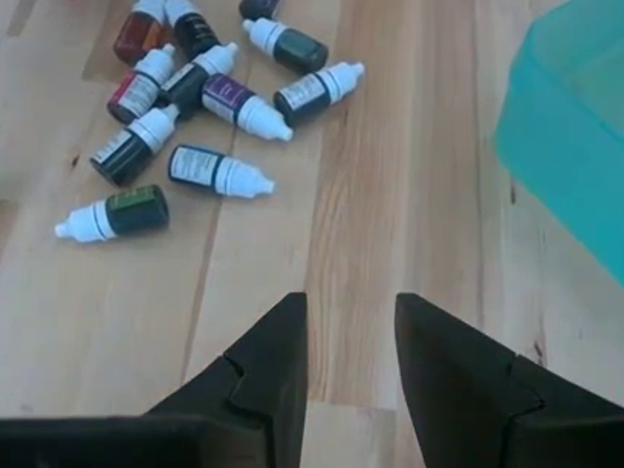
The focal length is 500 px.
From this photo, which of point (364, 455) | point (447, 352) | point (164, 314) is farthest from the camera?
point (164, 314)

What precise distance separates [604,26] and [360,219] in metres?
0.149

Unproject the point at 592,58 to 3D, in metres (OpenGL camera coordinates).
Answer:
(0.148, 0.093, -0.262)

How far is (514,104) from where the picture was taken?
0.702 ft

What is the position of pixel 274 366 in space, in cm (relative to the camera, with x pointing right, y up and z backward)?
(-0.5, -1.9, -7.2)

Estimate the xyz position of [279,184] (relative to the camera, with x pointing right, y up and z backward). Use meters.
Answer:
(-0.016, 0.024, -0.240)

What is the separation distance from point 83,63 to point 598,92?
0.276m

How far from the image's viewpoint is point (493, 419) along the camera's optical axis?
0.063m

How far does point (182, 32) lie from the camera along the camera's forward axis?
0.256 metres

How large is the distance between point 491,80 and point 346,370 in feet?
0.559

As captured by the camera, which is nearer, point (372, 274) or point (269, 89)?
point (372, 274)

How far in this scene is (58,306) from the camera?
216 millimetres

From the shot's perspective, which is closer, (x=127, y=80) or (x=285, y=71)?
(x=127, y=80)

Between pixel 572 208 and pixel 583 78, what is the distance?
0.287 feet

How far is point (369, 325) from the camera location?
0.705ft

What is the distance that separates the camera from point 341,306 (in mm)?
218

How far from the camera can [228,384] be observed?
0.067 meters

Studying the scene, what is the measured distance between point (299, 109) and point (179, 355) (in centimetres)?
12.5

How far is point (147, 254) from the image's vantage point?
22.6 centimetres

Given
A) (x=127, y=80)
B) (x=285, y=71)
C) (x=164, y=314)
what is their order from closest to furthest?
(x=164, y=314)
(x=127, y=80)
(x=285, y=71)

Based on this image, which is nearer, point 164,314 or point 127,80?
point 164,314

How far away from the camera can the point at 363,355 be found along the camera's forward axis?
210 mm

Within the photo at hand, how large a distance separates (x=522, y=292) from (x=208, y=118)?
0.562 feet
